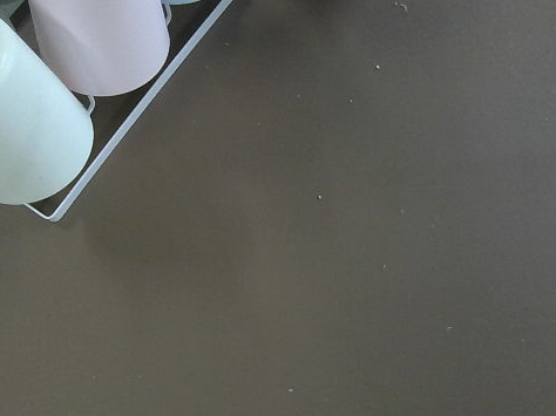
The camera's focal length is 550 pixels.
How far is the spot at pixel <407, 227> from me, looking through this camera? That's 0.393m.
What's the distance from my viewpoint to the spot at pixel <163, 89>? Estimated at 0.395m.
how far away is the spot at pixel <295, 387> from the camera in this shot The camera is 0.367m from the spot at pixel <295, 387>.
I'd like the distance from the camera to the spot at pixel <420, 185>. Roughly 0.399m from the viewpoint.
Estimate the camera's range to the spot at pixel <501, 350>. The depth is 0.384m.
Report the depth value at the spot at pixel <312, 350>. 0.372m from the camera.
